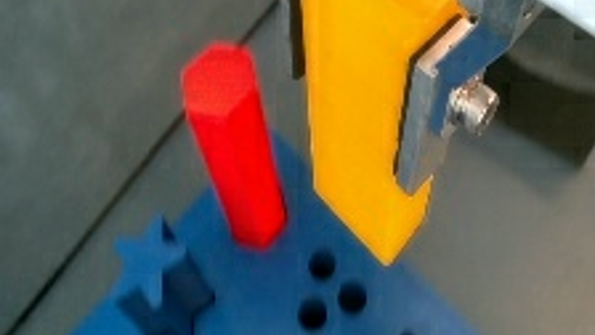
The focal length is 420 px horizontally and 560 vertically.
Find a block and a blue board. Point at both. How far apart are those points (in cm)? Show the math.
Block: at (224, 105), depth ≈ 20.3 cm
Blue board: at (245, 320), depth ≈ 26.3 cm
Difference in the image plane ≈ 9.3 cm
Depth difference = 26.3 - 20.3 = 6.0 cm
Distance = sqrt(difference in the image plane^2 + depth difference^2) = sqrt(9.3^2 + 6.0^2) = 11.1 cm
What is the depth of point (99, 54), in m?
0.352
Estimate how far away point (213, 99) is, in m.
0.205
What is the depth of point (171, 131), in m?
0.395
